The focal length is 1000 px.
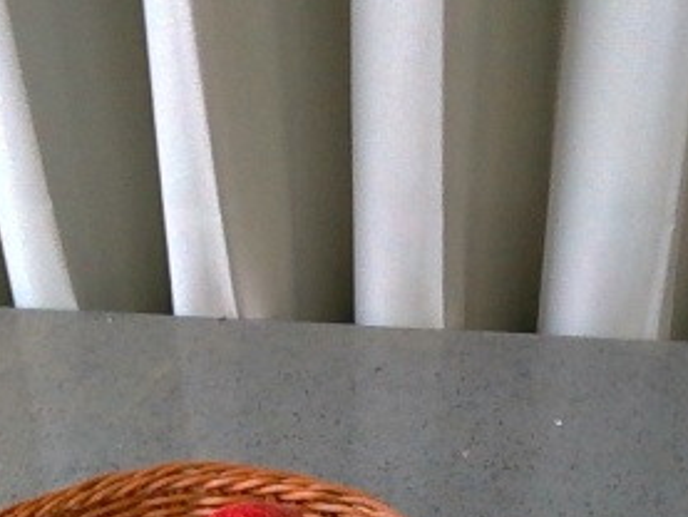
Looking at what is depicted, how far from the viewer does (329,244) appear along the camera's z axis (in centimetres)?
71.6

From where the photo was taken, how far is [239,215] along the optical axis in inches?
25.90

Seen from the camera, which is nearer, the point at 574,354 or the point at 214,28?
the point at 214,28

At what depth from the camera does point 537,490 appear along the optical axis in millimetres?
517

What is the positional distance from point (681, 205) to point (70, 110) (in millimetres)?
396

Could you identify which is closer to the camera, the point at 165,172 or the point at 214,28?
the point at 214,28

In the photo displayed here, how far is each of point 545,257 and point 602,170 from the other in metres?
0.089

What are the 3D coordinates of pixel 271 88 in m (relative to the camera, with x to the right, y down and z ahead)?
(-0.044, -0.104, 0.641)

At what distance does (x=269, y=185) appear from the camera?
66.5 cm

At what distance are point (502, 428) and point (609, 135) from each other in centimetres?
19.4

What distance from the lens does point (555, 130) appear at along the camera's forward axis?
0.658 meters

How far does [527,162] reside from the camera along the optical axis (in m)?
0.685

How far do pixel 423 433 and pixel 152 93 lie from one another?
0.265 m

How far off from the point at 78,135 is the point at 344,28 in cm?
18.7

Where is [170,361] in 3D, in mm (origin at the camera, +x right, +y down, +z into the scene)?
(-115, 69, 661)

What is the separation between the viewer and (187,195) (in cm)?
65.8

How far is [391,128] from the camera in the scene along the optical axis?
2.098 ft

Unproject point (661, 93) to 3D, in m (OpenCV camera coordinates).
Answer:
(0.189, -0.097, 0.601)

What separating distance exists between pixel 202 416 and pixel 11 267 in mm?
213

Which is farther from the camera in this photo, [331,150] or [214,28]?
[331,150]

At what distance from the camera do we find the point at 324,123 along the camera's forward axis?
67.6 centimetres
